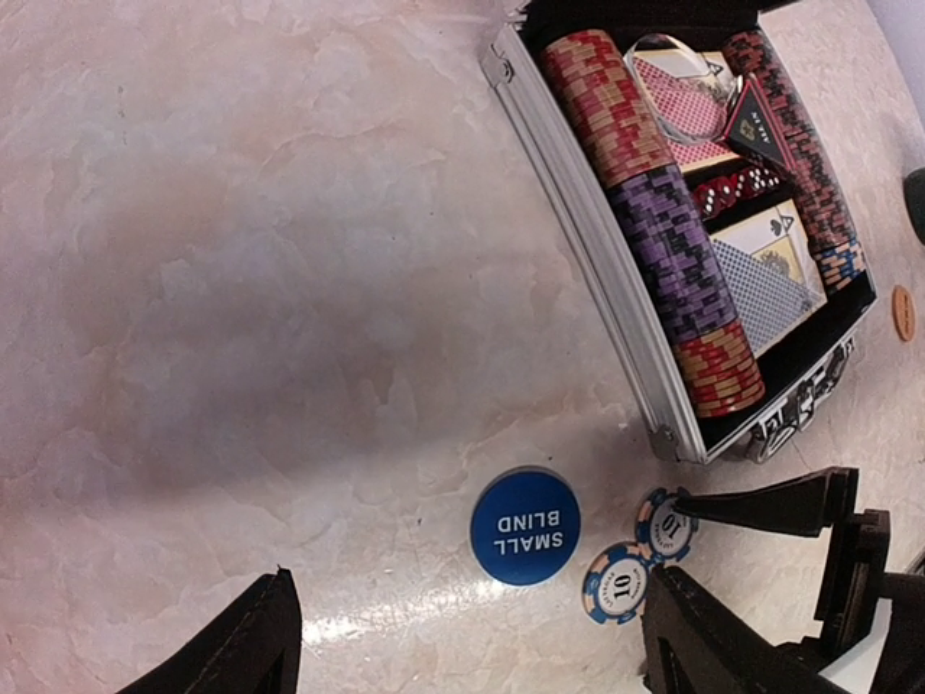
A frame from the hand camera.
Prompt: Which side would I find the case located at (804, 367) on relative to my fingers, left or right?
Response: Pretty sure it's right.

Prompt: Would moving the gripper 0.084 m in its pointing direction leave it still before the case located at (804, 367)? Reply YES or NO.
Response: YES.

